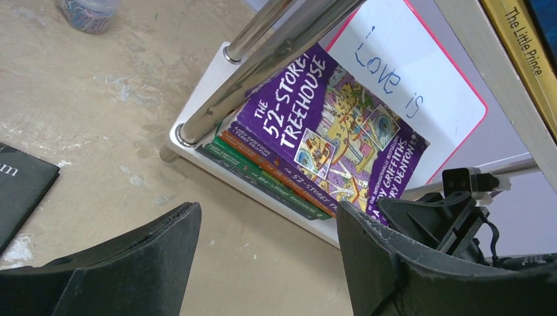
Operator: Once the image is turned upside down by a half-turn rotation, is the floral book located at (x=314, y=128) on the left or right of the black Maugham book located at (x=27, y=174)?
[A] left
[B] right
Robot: [A] left
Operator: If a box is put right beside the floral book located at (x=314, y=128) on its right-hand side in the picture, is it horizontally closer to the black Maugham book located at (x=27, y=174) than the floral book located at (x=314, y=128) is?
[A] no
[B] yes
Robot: [A] no
